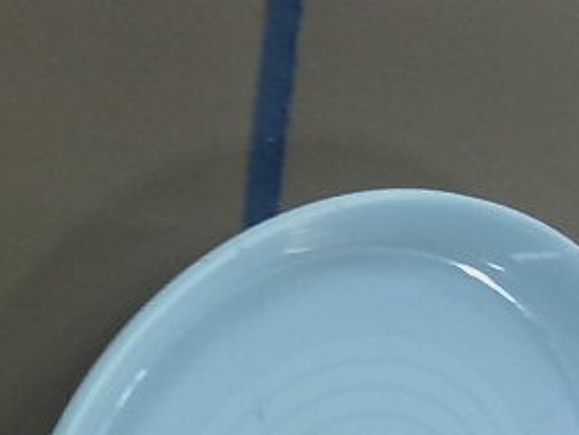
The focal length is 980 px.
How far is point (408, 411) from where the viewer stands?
24.4 centimetres

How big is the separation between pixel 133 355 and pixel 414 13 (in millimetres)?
113

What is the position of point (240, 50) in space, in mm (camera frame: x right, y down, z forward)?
(-12, -38, 231)

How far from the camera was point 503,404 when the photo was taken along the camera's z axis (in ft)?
0.847

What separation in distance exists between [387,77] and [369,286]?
0.175 feet

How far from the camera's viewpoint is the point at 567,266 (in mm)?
253

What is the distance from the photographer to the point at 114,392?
8.07 inches

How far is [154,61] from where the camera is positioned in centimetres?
22.1

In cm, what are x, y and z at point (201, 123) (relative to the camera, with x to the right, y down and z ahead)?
(-2.0, -2.1, 22.7)

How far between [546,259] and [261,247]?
0.078 metres

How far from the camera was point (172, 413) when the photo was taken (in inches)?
8.44

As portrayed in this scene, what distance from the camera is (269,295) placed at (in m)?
0.222

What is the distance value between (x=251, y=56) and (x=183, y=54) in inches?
0.68

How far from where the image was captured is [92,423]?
203mm

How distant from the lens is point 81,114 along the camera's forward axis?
0.699 feet

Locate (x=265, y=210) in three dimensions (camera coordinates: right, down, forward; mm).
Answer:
(-6, -2, 233)

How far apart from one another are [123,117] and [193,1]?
31 millimetres

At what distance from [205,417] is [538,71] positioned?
0.433 ft

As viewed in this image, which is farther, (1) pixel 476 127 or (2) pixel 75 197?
(1) pixel 476 127
